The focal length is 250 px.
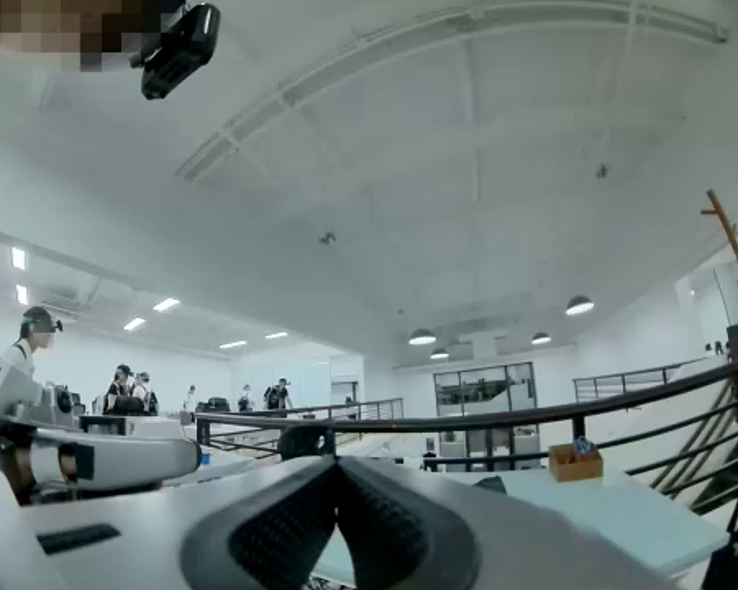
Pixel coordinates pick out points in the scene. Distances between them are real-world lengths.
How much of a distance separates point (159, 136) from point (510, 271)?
19.804 ft

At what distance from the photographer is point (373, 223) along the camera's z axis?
379.7 centimetres

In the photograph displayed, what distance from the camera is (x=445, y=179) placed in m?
3.153

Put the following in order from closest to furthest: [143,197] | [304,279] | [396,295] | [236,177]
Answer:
[143,197]
[236,177]
[304,279]
[396,295]

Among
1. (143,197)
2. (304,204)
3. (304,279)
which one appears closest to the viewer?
(143,197)

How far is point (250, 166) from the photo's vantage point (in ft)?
8.320

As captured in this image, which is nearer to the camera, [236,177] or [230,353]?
[236,177]

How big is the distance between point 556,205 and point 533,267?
1739mm

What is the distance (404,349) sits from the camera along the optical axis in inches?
277.56

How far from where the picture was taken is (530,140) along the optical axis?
256.9cm

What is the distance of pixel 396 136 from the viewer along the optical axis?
2.588 meters

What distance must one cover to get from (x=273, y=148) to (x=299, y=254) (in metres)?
1.737

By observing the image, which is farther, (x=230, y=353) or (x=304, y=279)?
(x=230, y=353)

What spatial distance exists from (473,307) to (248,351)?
6.090 metres

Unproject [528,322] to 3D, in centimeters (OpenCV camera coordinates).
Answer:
(463.7, 66.1, 662.4)

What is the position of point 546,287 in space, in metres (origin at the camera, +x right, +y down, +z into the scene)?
(4.375, -0.293, 5.566)

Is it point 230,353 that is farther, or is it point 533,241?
point 230,353

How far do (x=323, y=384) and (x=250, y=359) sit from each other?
2256mm

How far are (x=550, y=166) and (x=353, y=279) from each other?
379.7 cm

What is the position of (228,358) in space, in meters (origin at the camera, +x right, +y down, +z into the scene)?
(-3.968, 1.719, 6.183)

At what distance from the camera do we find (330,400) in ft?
17.709

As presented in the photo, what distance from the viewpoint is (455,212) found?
145.89 inches

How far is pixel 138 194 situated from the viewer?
76.01 inches
